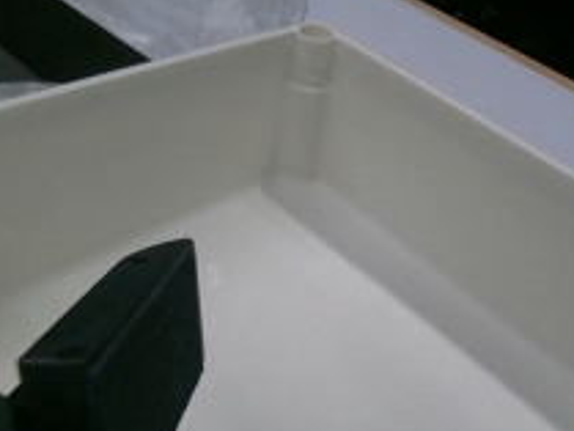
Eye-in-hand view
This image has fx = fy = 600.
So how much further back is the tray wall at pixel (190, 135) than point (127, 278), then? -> ~180 millimeters
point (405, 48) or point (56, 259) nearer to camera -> point (56, 259)
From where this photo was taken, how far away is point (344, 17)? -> ~484 millimeters
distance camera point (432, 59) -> ~450 millimeters
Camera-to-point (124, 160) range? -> ~249 millimeters
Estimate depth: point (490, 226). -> ~244 millimeters
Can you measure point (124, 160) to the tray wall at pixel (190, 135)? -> ~31 millimeters
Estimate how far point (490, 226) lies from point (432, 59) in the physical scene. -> ~242 millimeters
